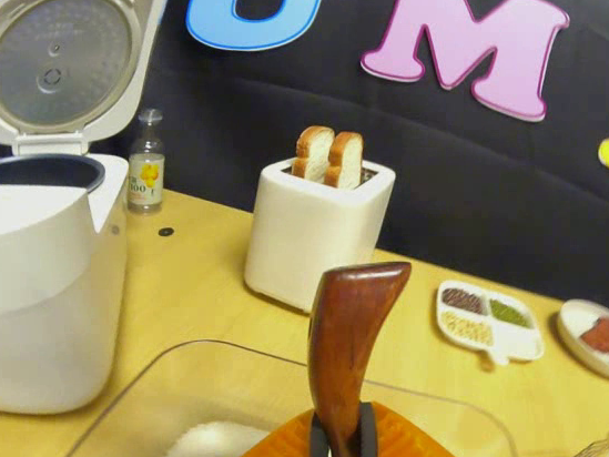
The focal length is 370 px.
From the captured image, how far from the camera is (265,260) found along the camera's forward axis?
387 mm

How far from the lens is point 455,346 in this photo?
0.373 metres

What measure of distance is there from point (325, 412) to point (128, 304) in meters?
0.321

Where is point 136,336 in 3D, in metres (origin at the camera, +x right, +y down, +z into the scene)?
(-0.168, 0.116, 0.308)

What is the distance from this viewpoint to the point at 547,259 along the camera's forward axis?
0.639 meters

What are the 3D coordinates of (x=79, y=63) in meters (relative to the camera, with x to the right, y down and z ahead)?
(-0.246, -0.204, 0.284)

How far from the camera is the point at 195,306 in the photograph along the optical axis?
1.230 ft

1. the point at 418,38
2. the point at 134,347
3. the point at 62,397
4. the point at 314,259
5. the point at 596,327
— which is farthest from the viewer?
the point at 418,38

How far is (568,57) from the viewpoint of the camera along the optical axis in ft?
1.543

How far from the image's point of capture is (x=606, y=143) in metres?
0.513

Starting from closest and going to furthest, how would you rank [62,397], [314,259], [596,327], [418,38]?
[62,397], [314,259], [596,327], [418,38]

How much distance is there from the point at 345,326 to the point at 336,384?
0.024 m

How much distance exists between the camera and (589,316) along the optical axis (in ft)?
1.461

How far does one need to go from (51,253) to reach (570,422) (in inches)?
18.80

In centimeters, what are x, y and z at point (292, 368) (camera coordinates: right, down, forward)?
(-1.4, 14.6, 30.5)

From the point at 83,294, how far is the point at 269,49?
2.025 feet

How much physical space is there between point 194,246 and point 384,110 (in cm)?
42.5

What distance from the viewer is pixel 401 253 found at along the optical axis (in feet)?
2.334

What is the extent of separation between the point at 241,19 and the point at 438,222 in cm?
61.4

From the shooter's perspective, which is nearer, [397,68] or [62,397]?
[62,397]

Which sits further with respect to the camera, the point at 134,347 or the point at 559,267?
the point at 559,267

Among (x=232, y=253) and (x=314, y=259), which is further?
(x=232, y=253)

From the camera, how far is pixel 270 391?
27.8 cm
